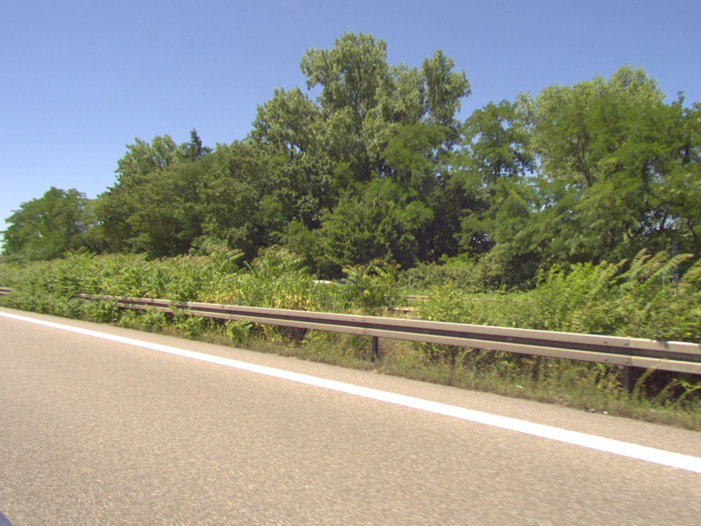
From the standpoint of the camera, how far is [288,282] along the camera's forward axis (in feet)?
35.8

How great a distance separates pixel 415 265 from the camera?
151ft

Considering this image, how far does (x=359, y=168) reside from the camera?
5339 centimetres

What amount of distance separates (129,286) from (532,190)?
26.5 meters

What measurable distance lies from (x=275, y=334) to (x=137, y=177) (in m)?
76.5

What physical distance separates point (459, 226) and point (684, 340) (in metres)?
43.3

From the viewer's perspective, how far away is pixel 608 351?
535 cm

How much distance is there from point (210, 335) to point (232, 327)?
3.52 feet

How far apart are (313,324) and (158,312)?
586 cm

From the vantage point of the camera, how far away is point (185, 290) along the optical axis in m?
12.6

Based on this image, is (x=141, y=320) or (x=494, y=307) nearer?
(x=494, y=307)

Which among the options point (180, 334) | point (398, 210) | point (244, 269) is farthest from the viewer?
point (398, 210)

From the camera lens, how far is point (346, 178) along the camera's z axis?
170ft

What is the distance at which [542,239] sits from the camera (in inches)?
1211

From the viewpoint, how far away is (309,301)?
1012 cm

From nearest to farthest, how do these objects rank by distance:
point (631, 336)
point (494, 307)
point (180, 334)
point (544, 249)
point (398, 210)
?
point (631, 336) → point (494, 307) → point (180, 334) → point (544, 249) → point (398, 210)

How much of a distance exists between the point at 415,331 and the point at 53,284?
17.2 m

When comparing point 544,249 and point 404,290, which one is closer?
point 404,290

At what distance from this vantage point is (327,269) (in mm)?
45771

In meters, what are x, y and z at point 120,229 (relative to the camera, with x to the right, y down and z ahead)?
(-33.22, -4.65, 76.74)

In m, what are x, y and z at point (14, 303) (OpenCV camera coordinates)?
(-13.29, 1.55, 21.31)

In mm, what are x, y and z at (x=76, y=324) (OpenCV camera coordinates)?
(-7794, 1711, 15194)

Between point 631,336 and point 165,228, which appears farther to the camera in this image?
point 165,228
